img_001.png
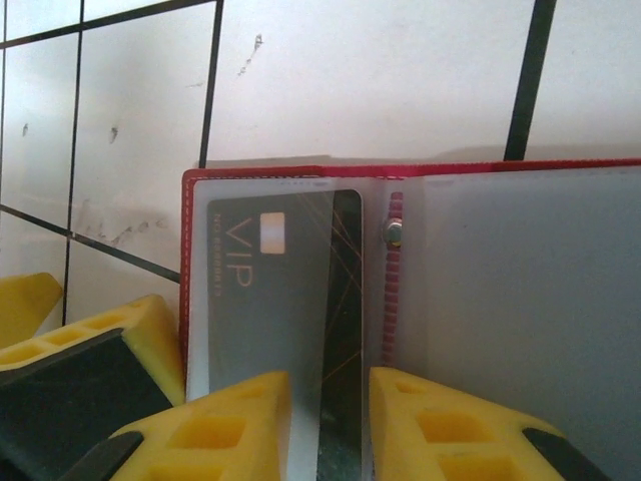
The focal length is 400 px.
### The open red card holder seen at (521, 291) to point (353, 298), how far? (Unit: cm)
Just about 3.7cm.

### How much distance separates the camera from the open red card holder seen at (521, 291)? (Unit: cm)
That's 7.7cm.

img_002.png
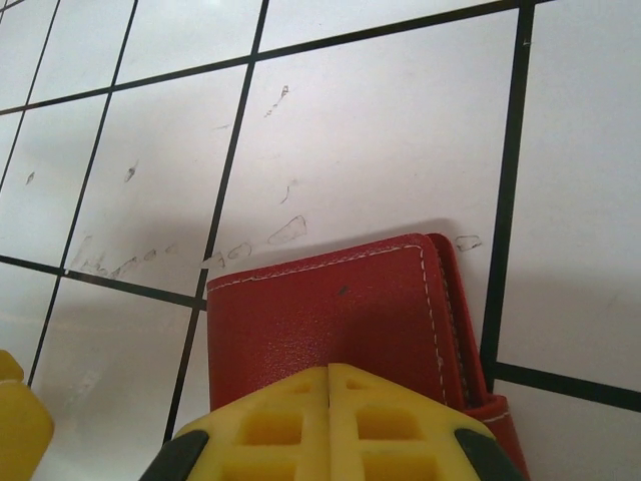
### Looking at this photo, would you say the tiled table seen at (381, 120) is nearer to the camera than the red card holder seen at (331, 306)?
nope

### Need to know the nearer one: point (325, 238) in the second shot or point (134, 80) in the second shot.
Point (325, 238) in the second shot is closer.

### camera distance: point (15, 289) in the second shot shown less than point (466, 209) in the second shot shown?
nope

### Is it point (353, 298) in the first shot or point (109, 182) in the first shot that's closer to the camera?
That would be point (353, 298) in the first shot.

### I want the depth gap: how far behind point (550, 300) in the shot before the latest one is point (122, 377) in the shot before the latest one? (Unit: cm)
by 3.4cm

